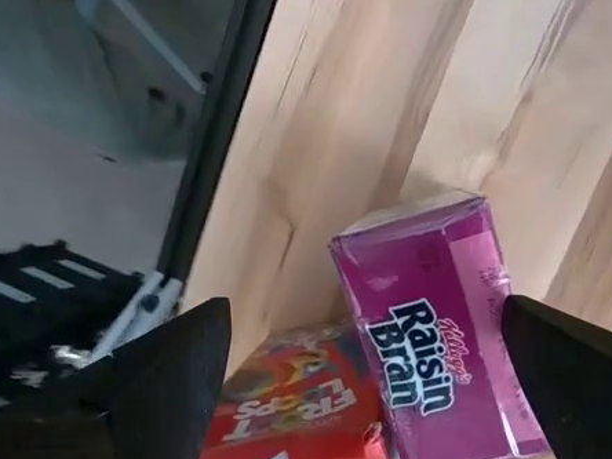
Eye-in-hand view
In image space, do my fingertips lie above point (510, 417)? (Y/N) Y.
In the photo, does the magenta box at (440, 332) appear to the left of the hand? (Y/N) N
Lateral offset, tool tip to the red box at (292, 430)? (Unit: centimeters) 2.1 centimeters left to line up with the red box at (292, 430).
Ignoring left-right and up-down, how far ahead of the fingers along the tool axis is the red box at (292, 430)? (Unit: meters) Approximately 0.008 meters.
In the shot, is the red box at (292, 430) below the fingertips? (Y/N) Y.
